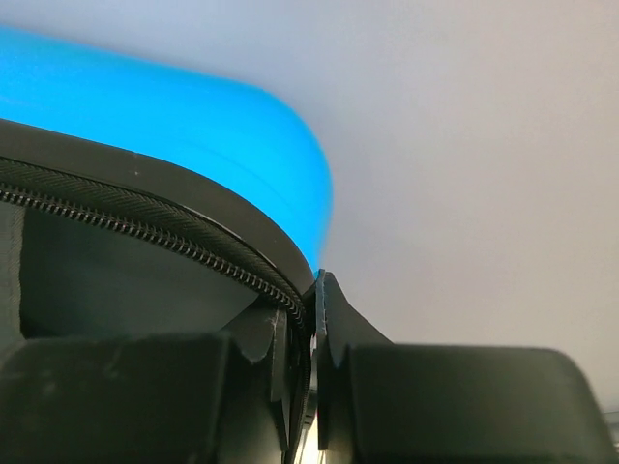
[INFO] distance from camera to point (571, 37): 14.5 cm
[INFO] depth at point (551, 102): 16.3 cm
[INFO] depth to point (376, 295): 28.0 cm
